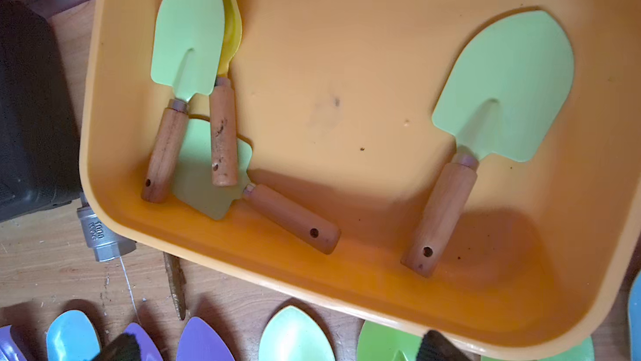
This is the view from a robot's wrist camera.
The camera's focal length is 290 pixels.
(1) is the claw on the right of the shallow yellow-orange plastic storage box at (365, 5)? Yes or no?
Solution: no
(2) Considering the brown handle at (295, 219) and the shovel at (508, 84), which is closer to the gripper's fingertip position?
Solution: the brown handle
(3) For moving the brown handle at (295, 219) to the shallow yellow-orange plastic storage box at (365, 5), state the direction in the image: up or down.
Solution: up
